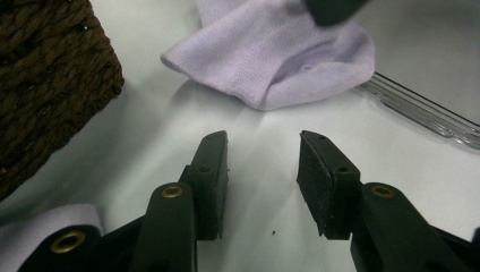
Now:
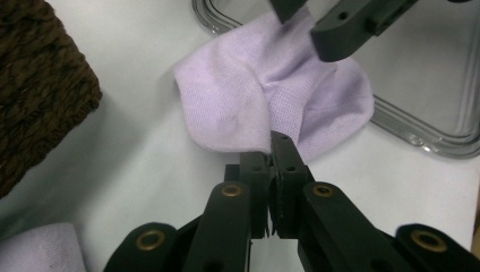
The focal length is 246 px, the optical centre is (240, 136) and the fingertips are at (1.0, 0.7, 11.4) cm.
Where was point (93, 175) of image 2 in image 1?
[115, 159]
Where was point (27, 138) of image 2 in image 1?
[54, 119]
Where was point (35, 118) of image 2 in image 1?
[62, 99]
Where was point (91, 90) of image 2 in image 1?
[114, 75]
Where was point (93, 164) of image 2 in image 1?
[115, 149]
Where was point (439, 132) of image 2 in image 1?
[471, 122]
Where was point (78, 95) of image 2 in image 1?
[102, 80]
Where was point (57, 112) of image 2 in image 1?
[82, 95]
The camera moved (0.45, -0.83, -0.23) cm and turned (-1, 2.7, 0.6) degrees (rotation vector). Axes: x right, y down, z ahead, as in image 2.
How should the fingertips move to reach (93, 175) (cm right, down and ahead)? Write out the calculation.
In image 1: (115, 159)
Lens distortion: small
Corrected for the turn = (115, 159) rotated by (1, -2.7, -0.6) degrees = (100, 157)
Disparity in y = 157 - 175 = -18 px
Pixels from centre = 157 - 136 = 21 px
Depth = (focal length * move down - pixels from centre * move ahead) / disparity = (246 * (-0.83) - 21 * (-0.23)) / (-18) = (-204.18 - (-4.83)) / (-18) = -199.35 / (-18) = 11.1 cm
Right of the camera = (x - centre x) * depth / focal length = (93 - 240) * 11.1 / 246 = -6.6 cm
Down from the camera = (y - centre y) * depth / focal length = (175 - 136) * 11.1 / 246 = 1.8 cm
Offset = (right, down, depth) - fingertips = (-6.6, 1.8, 11.1) - (1.0, 0.7, 11.4) = (-7.6, 1.1, -0.3) cm
Would the fingertips close on that exact spot? no
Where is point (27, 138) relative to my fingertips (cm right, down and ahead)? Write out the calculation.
In image 1: (54, 119)
Lens distortion: small
Corrected for the turn = (54, 119) rotated by (1, -2.7, -0.6) degrees = (35, 116)
Disparity in y = 116 - 138 = -22 px
Pixels from centre = 116 - 136 = -20 px
Depth = (focal length * move down - pixels from centre * move ahead) / disparity = (246 * (-0.83) - (-20) * (-0.23)) / (-22) = (-204.18 - 4.6) / (-22) = -208.78 / (-22) = 9.5 cm
Right of the camera = (x - centre x) * depth / focal length = (27 - 240) * 9.5 / 246 = -8.2 cm
Down from the camera = (y - centre y) * depth / focal length = (138 - 136) * 9.5 / 246 = 0.1 cm
Offset = (right, down, depth) - fingertips = (-8.2, 0.1, 9.5) - (1.0, 0.7, 11.4) = (-9.2, -0.6, -1.9) cm
Would the fingertips close on that exact spot? no
